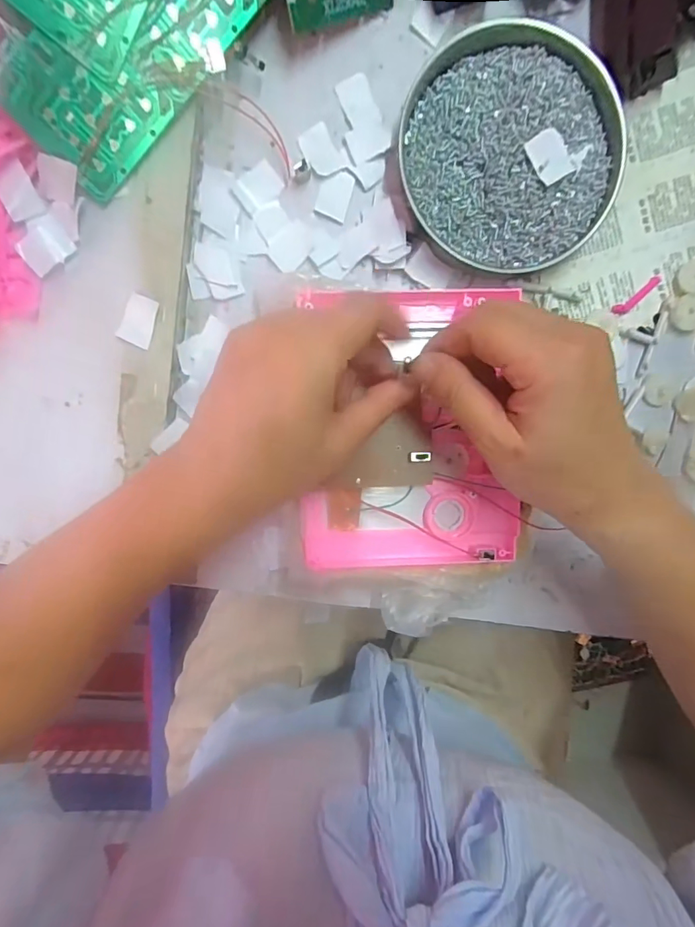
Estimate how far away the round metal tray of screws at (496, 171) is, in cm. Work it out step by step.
Opposite edges: (512, 17), (512, 278)
True span ≈ 16.4 cm
Span in pixels = 278 - 17 = 261 px
Focal length ≈ 470 px
Depth = focal length * true span / span in pixels = 470 * 16.4 / 261 = 29.5 cm
